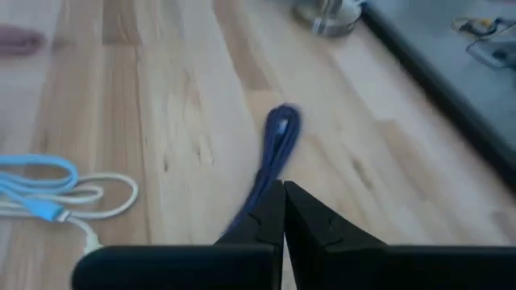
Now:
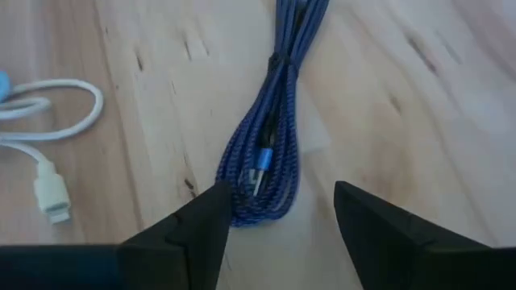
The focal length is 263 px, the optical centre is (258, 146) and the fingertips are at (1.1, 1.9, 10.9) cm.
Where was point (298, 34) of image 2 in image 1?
[276, 157]
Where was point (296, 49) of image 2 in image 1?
[274, 167]
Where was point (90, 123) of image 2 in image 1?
[127, 207]
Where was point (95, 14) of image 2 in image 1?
[139, 127]
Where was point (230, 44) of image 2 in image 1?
[229, 156]
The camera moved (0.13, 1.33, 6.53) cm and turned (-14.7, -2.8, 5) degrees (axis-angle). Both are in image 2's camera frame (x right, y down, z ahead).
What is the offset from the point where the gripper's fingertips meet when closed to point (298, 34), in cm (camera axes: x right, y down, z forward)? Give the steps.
Match in image 1: (276, 157)
Lens distortion: small
Corrected for the turn = (276, 157) rotated by (14.7, 2.8, -5) degrees = (288, 86)
Shift in y = 86 - 34 = 52 px
Pixels from centre = 86 - 146 = -60 px
Depth = (focal length × move down - pixels from centre × move ahead) / shift = (263 × 1.33 - (-60) × 6.53) / 52 = (349.79 - (-391.8)) / 52 = 741.59 / 52 = 14.3 cm
Right of the camera = (x - centre x) × depth / focal length = (298 - 258) × 14.3 / 263 = 2.2 cm
Down from the camera = (y - centre y) × depth / focal length = (34 - 146) × 14.3 / 263 = -6.1 cm
From the fingertips = (right, down, depth) - fingertips = (2.2, -6.1, 14.3) - (1.1, 1.9, 10.9) = (1.1, -8.0, 3.4) cm
Would closing now pinch that exact spot? no
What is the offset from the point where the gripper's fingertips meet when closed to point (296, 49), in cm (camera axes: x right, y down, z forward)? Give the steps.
Match in image 1: (274, 167)
Lens distortion: small
Corrected for the turn = (274, 167) rotated by (14.7, 2.8, -5) degrees = (286, 97)
Shift in y = 97 - 49 = 48 px
Pixels from centre = 97 - 146 = -49 px
Depth = (focal length × move down - pixels from centre × move ahead) / shift = (263 × 1.33 - (-49) × 6.53) / 48 = (349.79 - (-319.97)) / 48 = 669.76 / 48 = 14.0 cm
Right of the camera = (x - centre x) × depth / focal length = (296 - 258) × 14.0 / 263 = 2.0 cm
Down from the camera = (y - centre y) × depth / focal length = (49 - 146) × 14.0 / 263 = -5.2 cm
From the fingertips = (right, down, depth) - fingertips = (2.0, -5.2, 14.0) - (1.1, 1.9, 10.9) = (0.9, -7.1, 3.1) cm
Would closing now pinch that exact spot? no
